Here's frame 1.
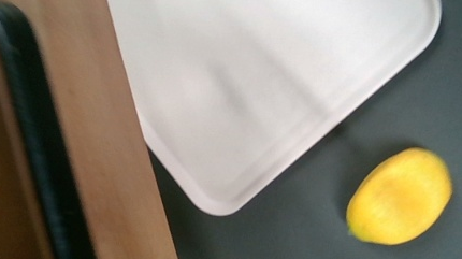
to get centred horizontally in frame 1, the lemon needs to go left.
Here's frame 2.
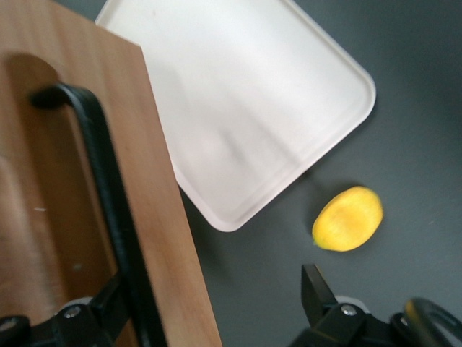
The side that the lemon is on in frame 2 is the right.
